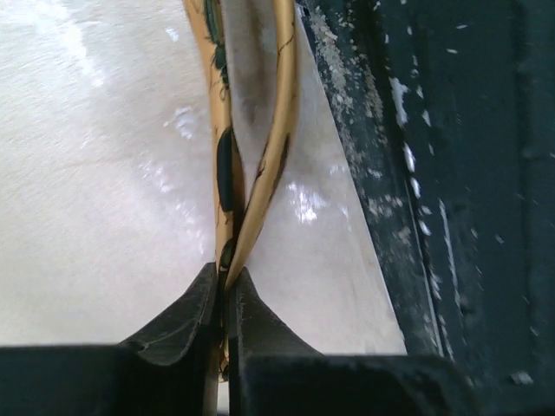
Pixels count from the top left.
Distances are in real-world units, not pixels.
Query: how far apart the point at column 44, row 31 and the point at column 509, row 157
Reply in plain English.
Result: The distance separating the point at column 44, row 31 and the point at column 509, row 157 is roughly 0.173m.
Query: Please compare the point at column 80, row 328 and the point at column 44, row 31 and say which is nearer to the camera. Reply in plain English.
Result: Of the point at column 44, row 31 and the point at column 80, row 328, the one nearer the lens is the point at column 44, row 31.
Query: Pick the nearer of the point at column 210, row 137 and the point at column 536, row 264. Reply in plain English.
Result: In the depth comparison of the point at column 210, row 137 and the point at column 536, row 264, the closer one is the point at column 210, row 137.
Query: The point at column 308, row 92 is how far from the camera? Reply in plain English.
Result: In this image, the depth of the point at column 308, row 92 is roughly 0.136m.
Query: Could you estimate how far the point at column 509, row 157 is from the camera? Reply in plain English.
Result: The point at column 509, row 157 appears at a camera distance of 0.145m.
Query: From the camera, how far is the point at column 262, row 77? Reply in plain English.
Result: The image puts the point at column 262, row 77 at a depth of 0.133m.
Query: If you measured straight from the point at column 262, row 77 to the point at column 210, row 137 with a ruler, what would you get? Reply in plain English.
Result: The Euclidean distance from the point at column 262, row 77 to the point at column 210, row 137 measures 0.030m.
